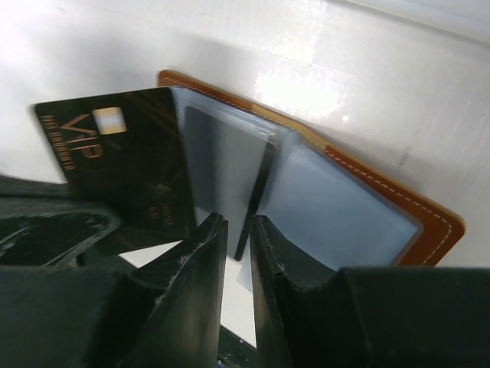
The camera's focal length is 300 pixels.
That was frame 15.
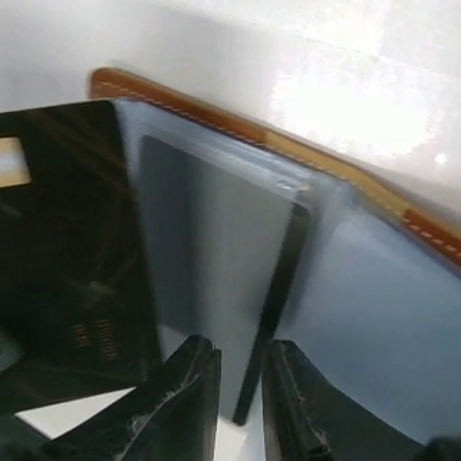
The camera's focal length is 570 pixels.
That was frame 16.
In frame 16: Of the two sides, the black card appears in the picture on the left.
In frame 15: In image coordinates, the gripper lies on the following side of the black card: right.
